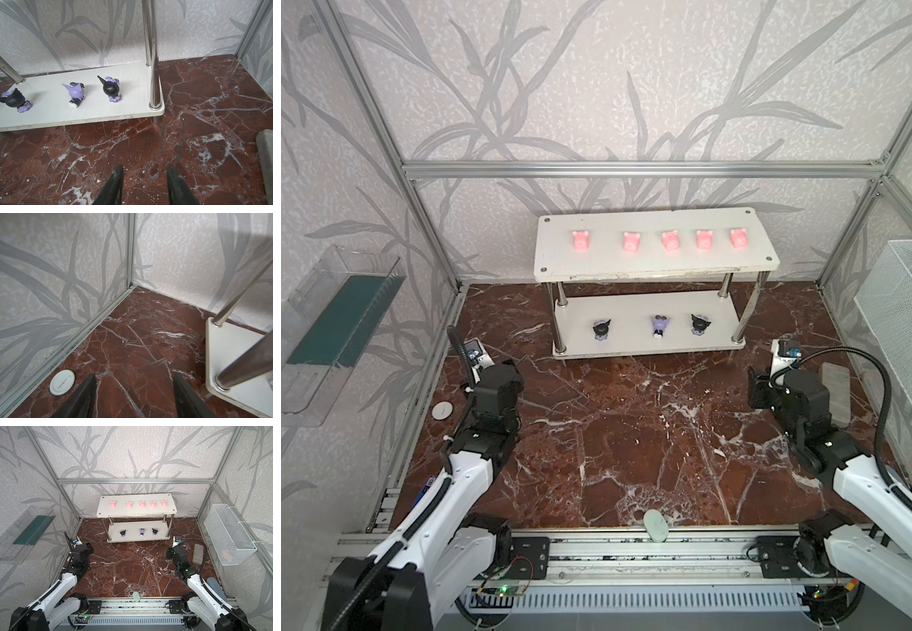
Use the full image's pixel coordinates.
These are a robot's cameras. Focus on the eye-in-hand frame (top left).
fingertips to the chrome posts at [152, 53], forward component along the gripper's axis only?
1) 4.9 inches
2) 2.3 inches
1
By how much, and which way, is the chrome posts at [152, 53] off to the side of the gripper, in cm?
1.1 centimetres right.
